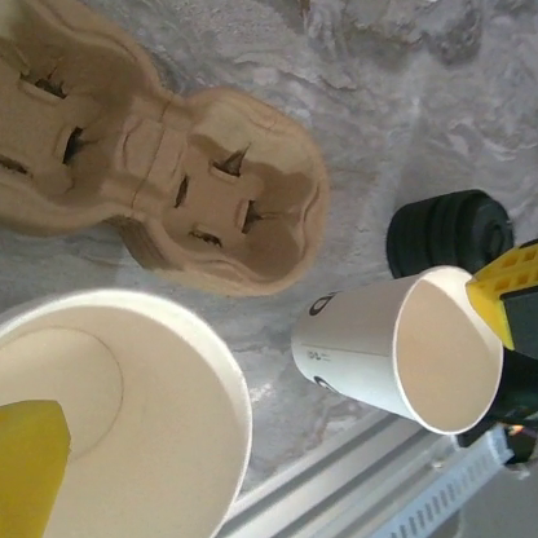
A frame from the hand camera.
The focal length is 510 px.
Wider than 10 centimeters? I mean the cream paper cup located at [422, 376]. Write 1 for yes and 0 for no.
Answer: 0
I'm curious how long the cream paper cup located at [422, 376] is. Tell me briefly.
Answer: Roughly 11.7 centimeters at its longest.
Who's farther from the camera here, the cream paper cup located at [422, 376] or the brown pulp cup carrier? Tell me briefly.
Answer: The more distant is the cream paper cup.
